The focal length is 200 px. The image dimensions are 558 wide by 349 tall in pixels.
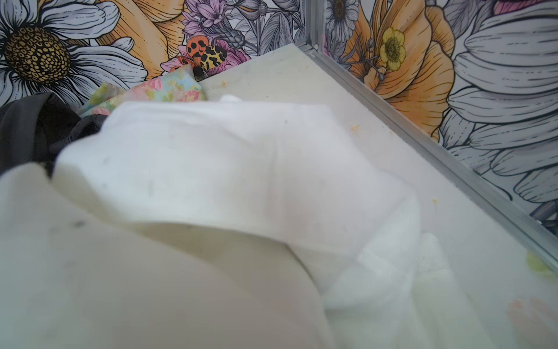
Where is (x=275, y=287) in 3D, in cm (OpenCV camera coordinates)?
(0.1, 4.2, 8.5)

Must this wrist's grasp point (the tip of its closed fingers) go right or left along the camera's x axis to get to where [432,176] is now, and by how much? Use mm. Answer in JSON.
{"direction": "right", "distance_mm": 213}

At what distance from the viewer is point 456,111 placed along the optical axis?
293 millimetres

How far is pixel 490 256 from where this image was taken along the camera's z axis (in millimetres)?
205

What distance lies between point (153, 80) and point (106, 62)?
0.091 m

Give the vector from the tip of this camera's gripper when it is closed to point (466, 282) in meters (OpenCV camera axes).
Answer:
(0.197, 0.042, 0.103)

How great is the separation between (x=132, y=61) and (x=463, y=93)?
60.5 cm

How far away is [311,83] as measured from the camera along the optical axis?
399 mm

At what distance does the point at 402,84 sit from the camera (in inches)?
14.16

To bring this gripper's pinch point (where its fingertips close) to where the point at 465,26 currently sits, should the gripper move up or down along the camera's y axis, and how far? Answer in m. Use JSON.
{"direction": "up", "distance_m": 0.238}

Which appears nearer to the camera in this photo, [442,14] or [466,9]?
[466,9]

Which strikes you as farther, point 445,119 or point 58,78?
point 58,78

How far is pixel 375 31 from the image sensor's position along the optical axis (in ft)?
1.209

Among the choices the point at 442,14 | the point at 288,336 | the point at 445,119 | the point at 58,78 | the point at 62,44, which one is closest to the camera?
the point at 288,336

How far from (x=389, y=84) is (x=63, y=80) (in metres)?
0.658

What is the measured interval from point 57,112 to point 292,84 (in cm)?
45.9

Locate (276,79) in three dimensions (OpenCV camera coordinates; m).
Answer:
(0.006, -0.215, 0.427)

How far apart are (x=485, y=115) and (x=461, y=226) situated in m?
0.156

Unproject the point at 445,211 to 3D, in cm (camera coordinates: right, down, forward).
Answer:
(20.8, 3.1, 23.4)

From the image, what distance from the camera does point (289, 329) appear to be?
68 millimetres

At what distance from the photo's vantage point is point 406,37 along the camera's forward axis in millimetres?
319

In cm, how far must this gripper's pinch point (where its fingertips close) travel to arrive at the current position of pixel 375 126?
31.0

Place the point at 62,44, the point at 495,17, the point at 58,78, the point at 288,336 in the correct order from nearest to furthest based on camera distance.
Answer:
the point at 288,336 < the point at 495,17 < the point at 62,44 < the point at 58,78

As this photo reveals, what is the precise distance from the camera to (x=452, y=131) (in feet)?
1.016

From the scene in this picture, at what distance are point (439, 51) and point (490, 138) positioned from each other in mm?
134

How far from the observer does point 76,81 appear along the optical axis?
407mm

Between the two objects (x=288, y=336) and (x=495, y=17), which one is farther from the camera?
(x=495, y=17)
